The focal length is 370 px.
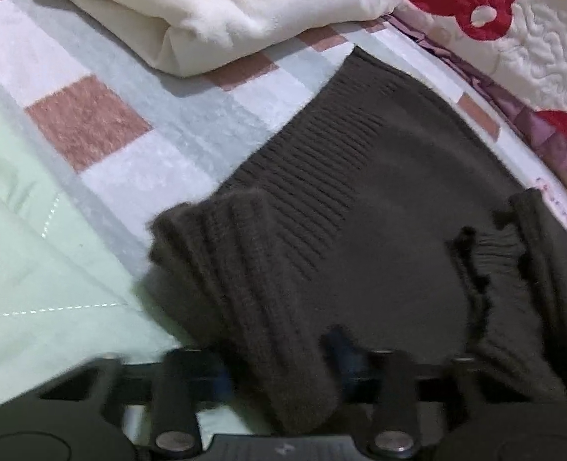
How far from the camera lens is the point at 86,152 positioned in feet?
0.626

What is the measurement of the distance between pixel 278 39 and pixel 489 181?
216 mm

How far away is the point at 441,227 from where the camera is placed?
24.6 centimetres

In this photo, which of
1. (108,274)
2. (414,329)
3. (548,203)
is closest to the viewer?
(108,274)

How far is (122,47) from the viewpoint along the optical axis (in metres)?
0.242

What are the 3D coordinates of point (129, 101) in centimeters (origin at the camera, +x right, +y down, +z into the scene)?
(-10.0, -8.5, 21.9)

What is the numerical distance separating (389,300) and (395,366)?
0.116m

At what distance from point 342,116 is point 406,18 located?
332mm

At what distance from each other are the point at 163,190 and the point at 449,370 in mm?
168

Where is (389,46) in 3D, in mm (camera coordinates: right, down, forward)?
(131, -230, 412)

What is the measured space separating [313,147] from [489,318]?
16.0 centimetres

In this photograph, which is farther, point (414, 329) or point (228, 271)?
point (414, 329)

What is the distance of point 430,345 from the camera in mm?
195

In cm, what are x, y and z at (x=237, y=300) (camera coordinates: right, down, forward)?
(-1.5, 2.3, 12.1)

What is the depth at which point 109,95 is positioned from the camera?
0.216 m

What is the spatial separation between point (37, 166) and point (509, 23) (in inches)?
21.57

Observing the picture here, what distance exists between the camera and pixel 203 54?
0.217 meters

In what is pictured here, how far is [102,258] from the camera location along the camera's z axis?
0.158m

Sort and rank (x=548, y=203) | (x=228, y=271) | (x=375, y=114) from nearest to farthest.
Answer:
(x=228, y=271), (x=375, y=114), (x=548, y=203)

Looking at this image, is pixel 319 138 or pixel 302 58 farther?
pixel 302 58

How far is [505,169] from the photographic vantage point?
32.5 cm

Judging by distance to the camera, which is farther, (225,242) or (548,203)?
(548,203)

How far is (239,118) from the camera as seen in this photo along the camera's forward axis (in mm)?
247
